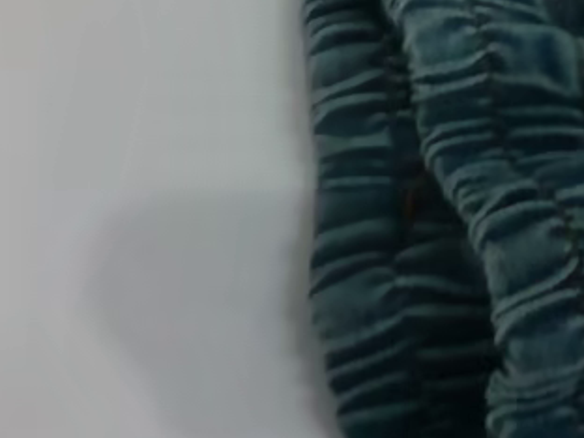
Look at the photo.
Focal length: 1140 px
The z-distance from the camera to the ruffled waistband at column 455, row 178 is twenty-three centimetres.
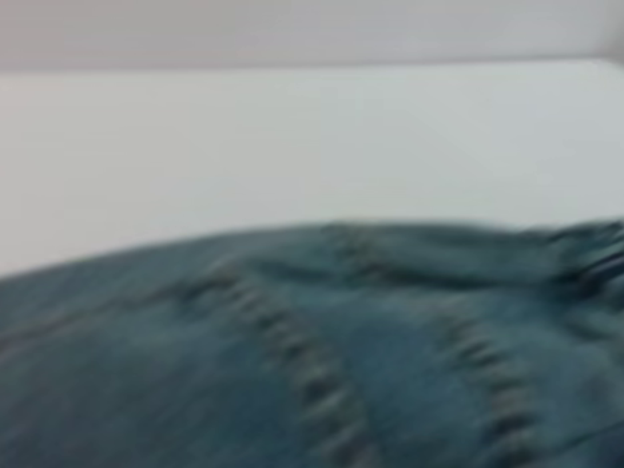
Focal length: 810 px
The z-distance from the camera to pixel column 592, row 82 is fifty-seven centimetres.
